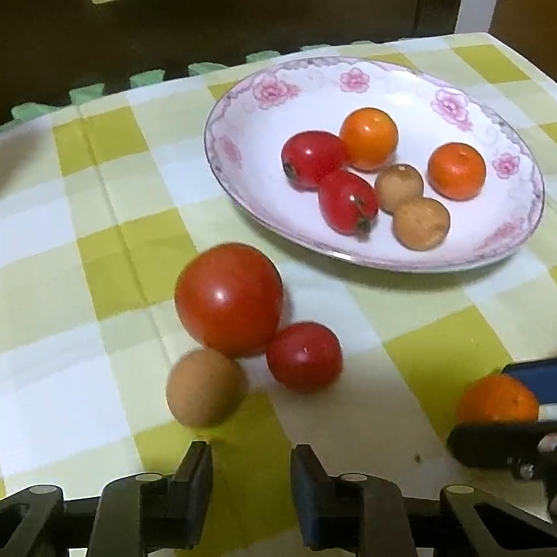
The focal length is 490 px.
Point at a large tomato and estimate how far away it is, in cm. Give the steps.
Location: (228, 296)
Edge pixels: (180, 275), (280, 319)
Span in the image = √((280 - 180)² + (319 - 275)²) = 109 px
Actual span ≈ 4.1 cm
Distance from the camera = focal length · actual span / span in the image = 490 · 4.1 / 109 = 18.4 cm
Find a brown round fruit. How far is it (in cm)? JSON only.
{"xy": [420, 222], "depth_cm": 20.9}
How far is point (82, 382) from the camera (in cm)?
19.4
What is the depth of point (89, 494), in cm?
16.9
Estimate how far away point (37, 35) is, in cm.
26.7
